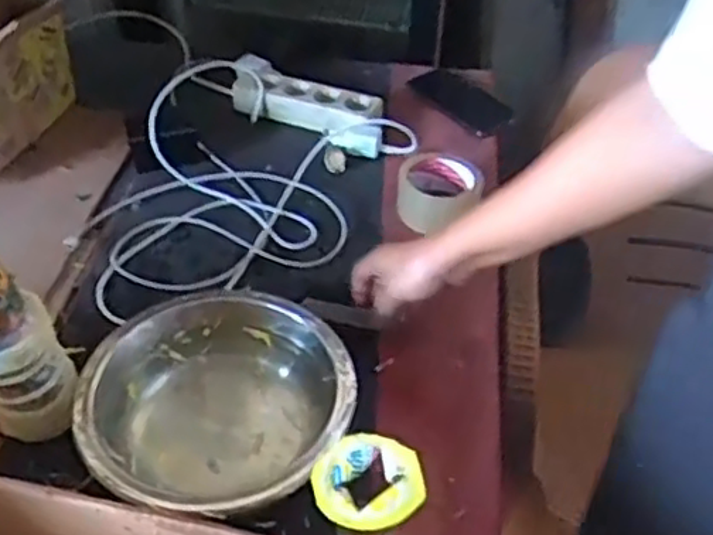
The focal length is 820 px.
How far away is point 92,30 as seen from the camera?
1.25 m

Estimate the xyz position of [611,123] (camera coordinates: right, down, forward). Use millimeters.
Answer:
(198, -111, 631)

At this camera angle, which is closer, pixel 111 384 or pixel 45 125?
pixel 111 384

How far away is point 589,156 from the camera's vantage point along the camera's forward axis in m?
0.64

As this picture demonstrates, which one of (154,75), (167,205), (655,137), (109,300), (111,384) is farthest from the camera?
(154,75)

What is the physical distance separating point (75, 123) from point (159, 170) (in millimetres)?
165

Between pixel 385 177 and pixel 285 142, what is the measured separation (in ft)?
0.52

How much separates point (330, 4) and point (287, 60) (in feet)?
0.68

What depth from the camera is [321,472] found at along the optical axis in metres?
0.59

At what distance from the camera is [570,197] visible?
0.66 metres

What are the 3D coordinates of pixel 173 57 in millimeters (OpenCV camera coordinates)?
(-278, -319, 1248)

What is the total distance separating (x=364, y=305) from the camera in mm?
828

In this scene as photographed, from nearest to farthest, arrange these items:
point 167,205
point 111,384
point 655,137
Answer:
point 655,137 < point 111,384 < point 167,205

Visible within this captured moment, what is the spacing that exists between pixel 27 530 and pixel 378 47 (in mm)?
1014

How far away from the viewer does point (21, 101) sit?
99.4 cm

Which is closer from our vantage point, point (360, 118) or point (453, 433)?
point (453, 433)

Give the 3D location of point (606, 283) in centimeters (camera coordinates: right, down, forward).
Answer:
(42.6, 2.8, 139.1)

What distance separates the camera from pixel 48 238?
2.980ft

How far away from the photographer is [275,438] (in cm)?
72.3

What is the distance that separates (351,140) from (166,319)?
0.39 metres

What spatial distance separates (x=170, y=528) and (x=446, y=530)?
0.25 m

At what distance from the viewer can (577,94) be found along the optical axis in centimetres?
141.3

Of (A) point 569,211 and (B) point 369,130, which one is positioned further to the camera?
(B) point 369,130
